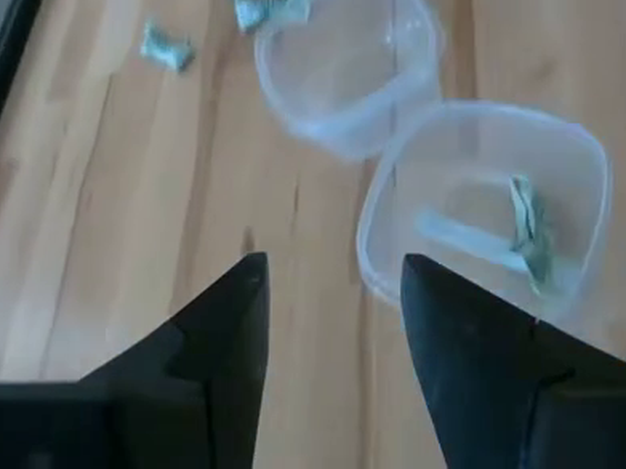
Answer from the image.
* **finger-to-stray wrapper @ <168, 52> gap:** 309 mm.
